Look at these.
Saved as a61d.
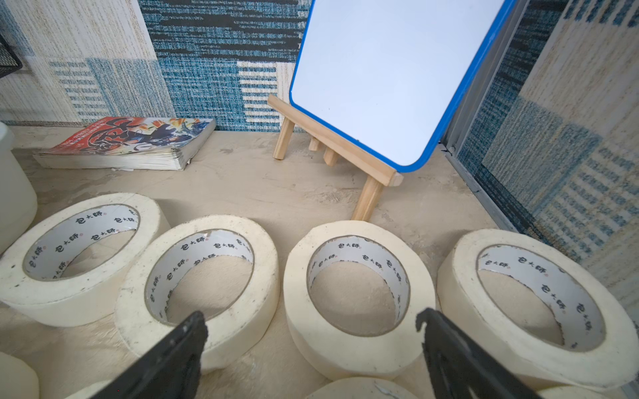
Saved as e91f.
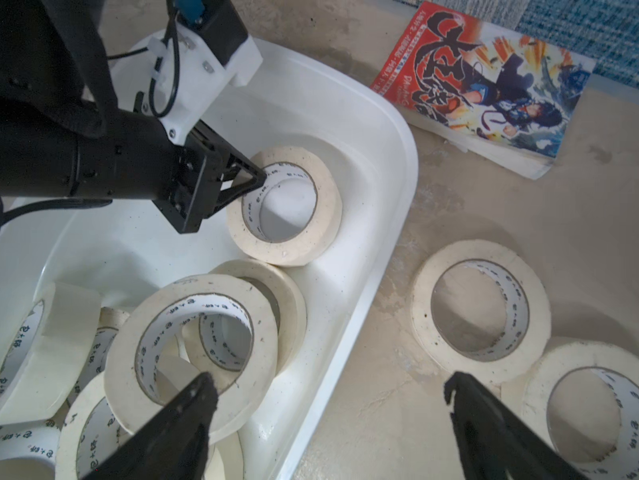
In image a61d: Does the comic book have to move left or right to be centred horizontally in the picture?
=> right
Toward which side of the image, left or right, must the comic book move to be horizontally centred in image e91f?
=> left
